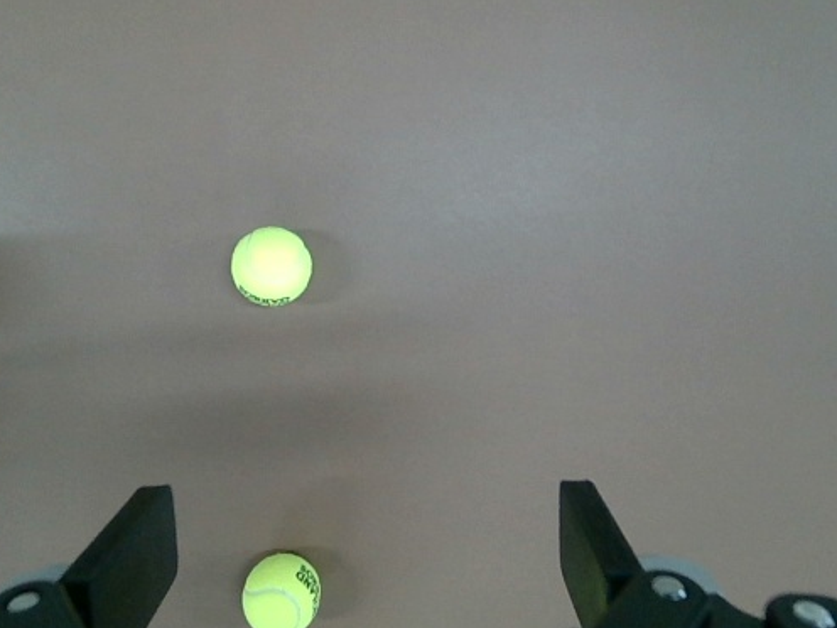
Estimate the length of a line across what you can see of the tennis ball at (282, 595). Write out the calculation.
Actual size ≈ 6.4 cm
Endpoints: (243, 595), (319, 595)
Apparent size = 319 - 243 = 76 px
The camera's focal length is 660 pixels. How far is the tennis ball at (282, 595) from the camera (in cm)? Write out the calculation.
Depth = focal length × actual size / apparent size = 660 × 6.4 / 76 = 55.6 cm
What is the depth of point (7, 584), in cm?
59.5
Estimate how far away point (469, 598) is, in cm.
60.3
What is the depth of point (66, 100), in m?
0.58
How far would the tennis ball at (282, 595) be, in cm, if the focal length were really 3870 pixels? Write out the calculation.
Depth = focal length × actual size / apparent size = 3870 × 6.4 / 76 = 325.9 cm
